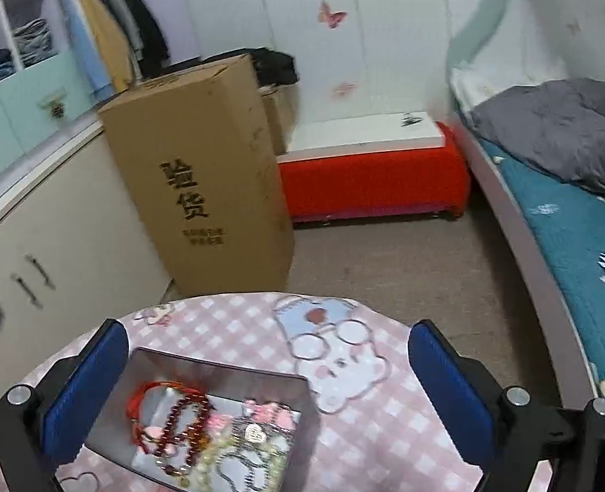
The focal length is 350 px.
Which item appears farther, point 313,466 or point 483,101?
point 483,101

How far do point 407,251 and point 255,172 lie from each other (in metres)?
0.703

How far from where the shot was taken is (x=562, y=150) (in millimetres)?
813

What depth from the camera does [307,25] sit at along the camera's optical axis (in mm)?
1272

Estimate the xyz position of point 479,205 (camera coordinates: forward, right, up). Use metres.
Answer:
(1.481, 0.834, 0.174)

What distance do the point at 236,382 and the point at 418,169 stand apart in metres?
1.217

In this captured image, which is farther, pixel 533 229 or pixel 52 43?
pixel 52 43

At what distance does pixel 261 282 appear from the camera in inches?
50.24

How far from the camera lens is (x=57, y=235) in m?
0.772

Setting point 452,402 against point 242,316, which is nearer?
point 452,402

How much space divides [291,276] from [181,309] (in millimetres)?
1024

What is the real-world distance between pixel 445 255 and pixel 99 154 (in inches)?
51.08

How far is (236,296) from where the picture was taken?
0.361 m

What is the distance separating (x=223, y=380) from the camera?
9.36 inches

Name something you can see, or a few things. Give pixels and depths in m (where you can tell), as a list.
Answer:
- tall cardboard box [206, 179]: 1.009 m
- dark red bead bracelet [184, 426]
- red bench [372, 185]: 1.346 m
- pink checked cloth [358, 457]: 0.216 m
- heart charm [252, 434]: 0.237 m
- white cupboard [59, 253]: 0.775 m

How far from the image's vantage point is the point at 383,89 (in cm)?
142.7

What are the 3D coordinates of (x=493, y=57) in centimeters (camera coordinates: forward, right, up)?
(122.1, 88.0, 80.9)

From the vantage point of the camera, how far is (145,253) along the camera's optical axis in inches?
46.16
